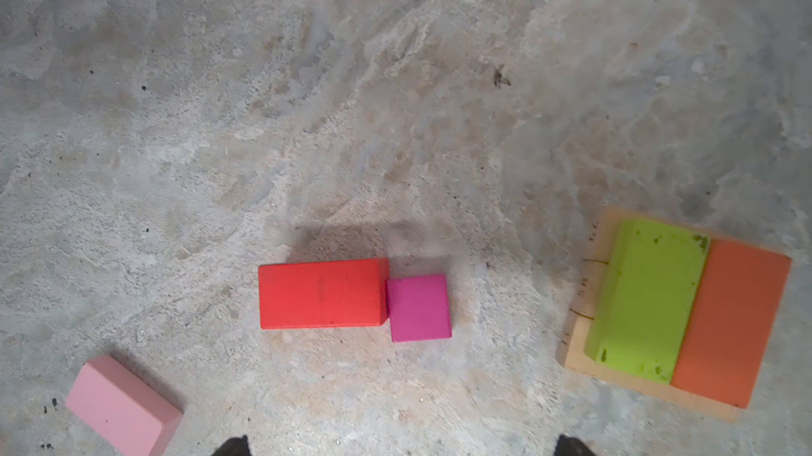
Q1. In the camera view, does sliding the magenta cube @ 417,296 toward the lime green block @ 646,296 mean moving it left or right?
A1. right

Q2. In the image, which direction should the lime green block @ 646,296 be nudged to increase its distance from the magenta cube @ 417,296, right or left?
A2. right

